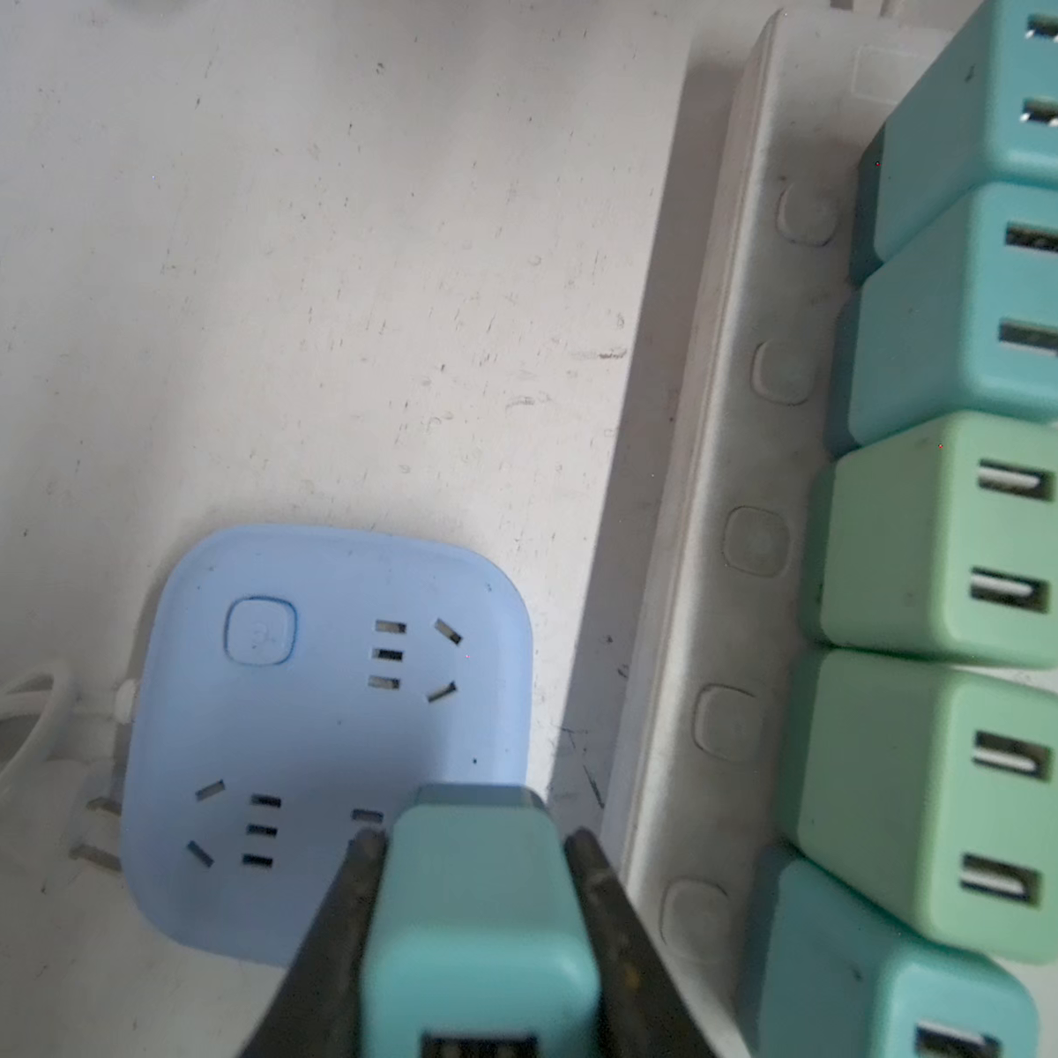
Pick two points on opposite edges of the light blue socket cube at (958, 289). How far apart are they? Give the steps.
Physical size ≈ 4.0 cm
Endpoints: (946, 211), (978, 410)
Apparent size = √((978 - 946)² + (410 - 211)²) = 202 px
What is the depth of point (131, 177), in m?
0.202
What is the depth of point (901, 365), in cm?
12.1
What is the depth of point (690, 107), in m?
0.197
